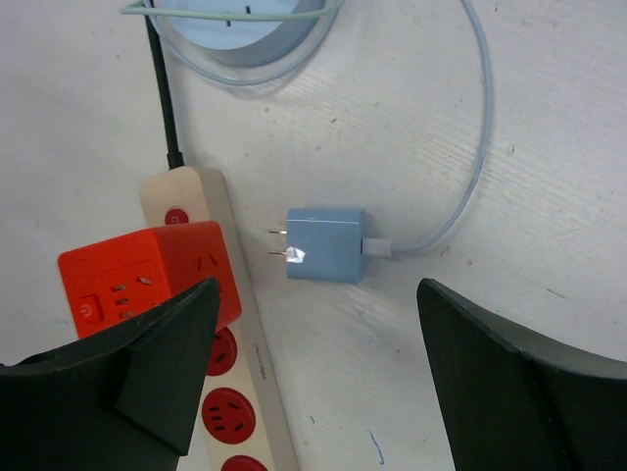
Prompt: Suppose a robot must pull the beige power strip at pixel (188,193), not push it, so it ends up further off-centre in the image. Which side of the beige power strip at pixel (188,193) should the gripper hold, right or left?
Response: left

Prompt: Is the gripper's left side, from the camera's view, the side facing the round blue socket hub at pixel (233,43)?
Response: yes

